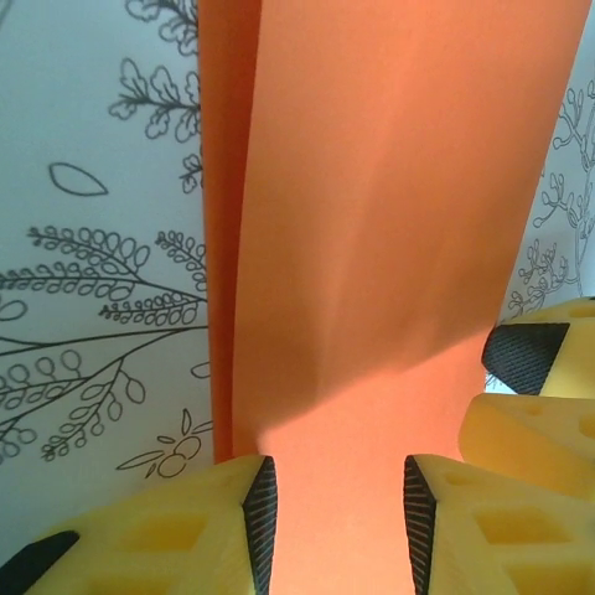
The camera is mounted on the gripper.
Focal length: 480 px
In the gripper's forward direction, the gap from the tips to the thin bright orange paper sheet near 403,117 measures 28 mm.
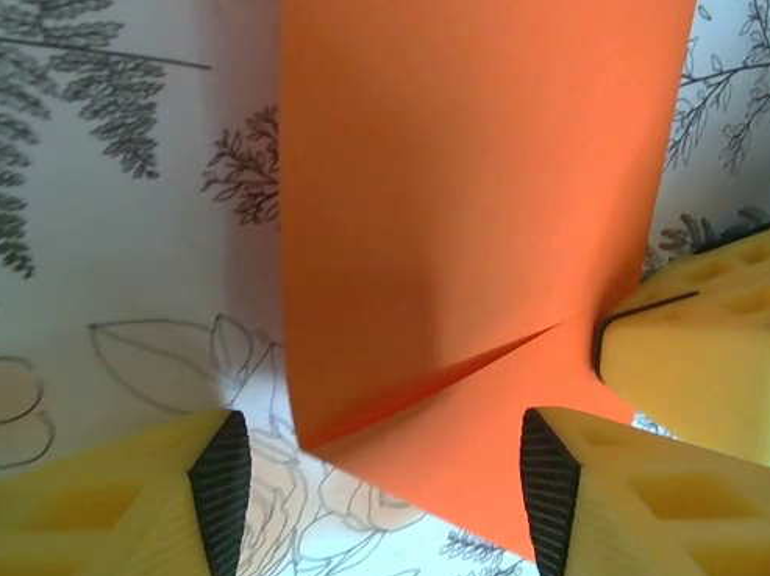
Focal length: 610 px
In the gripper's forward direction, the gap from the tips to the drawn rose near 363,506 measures 13 mm.
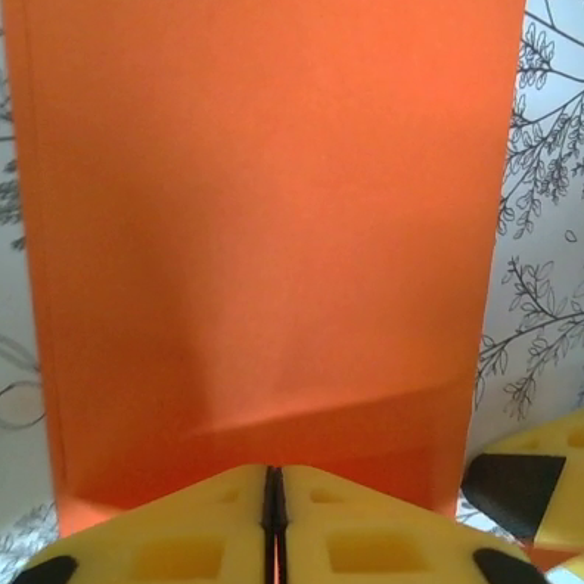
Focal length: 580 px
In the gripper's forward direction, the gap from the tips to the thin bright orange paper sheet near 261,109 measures 28 mm.
